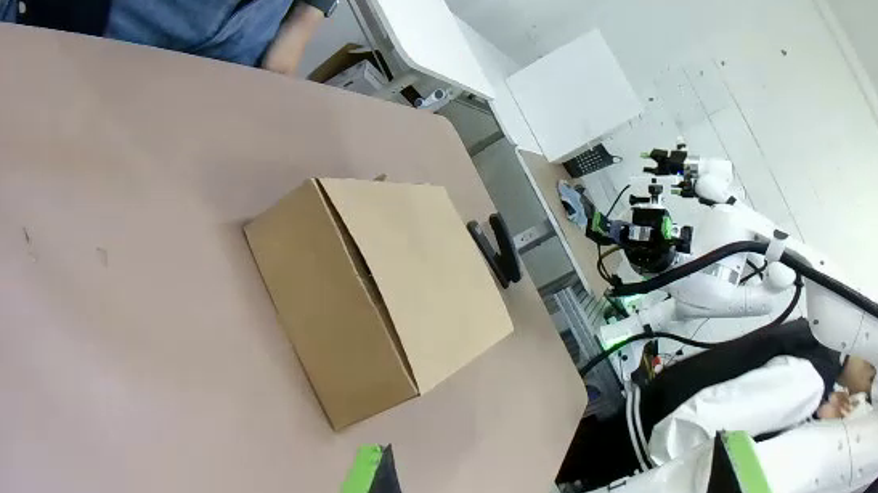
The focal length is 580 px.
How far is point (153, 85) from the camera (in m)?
0.399
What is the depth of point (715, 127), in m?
3.177
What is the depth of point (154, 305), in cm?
32.8
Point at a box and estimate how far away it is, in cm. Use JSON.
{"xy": [384, 291], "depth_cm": 43.0}
